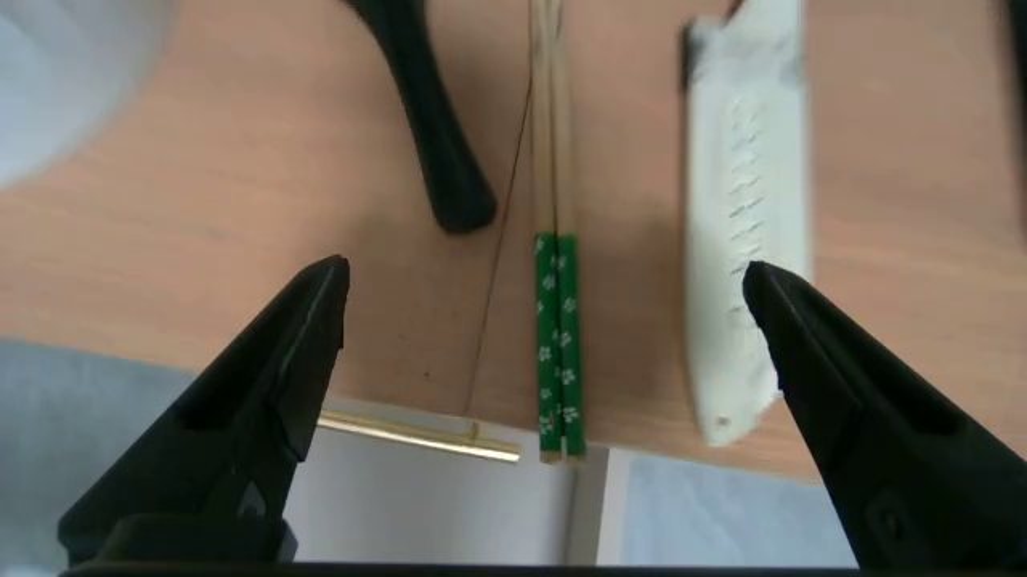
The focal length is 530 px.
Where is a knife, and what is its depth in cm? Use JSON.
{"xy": [746, 225], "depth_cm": 20.1}
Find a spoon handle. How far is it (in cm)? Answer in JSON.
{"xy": [430, 121], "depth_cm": 19.7}
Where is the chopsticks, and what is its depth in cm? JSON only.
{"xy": [556, 345], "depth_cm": 18.8}
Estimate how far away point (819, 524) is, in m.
0.931
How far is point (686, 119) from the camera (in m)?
0.218
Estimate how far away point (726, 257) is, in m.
0.199
